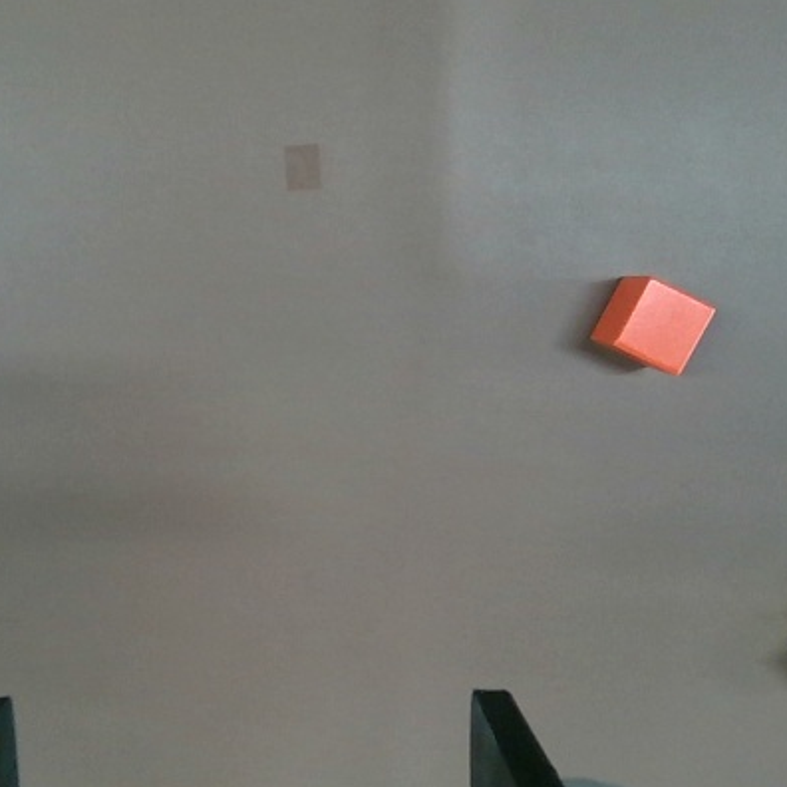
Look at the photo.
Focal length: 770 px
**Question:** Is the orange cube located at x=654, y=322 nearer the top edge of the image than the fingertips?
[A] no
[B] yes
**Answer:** B

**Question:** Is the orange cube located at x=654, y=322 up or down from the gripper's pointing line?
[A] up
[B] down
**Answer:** A

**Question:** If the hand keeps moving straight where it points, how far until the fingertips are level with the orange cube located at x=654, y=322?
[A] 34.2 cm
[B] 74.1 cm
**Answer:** A

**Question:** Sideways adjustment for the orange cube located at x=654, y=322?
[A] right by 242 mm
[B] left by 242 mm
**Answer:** A

